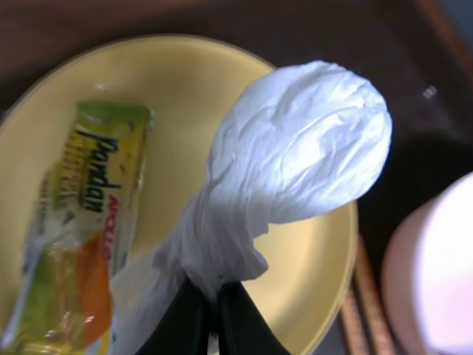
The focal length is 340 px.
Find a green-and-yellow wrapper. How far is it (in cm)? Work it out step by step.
Pixel: (88, 221)
Opposite edges: (33, 220), (129, 243)
Apparent size = sqrt((129 - 33)^2 + (243 - 220)^2) = 99 px
True size: about 4.6 cm
Depth = focal length * true size / apparent size = 340 * 4.6 / 99 = 15.8 cm
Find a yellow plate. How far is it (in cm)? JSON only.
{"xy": [184, 76], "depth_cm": 18.6}
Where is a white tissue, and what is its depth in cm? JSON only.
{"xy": [304, 138], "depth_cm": 9.4}
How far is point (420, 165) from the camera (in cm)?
19.9
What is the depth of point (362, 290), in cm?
17.7
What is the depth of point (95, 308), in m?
0.154
